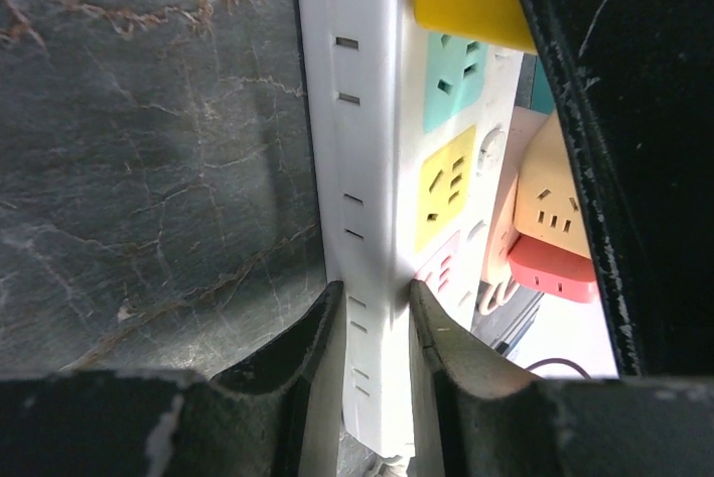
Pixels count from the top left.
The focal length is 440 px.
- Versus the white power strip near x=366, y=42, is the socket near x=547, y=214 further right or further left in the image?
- Right
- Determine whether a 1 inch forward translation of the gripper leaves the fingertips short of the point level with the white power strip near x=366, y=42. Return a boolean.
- False
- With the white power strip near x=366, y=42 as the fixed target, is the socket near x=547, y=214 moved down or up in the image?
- Up
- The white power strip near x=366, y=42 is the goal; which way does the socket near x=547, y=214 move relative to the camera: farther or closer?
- Closer
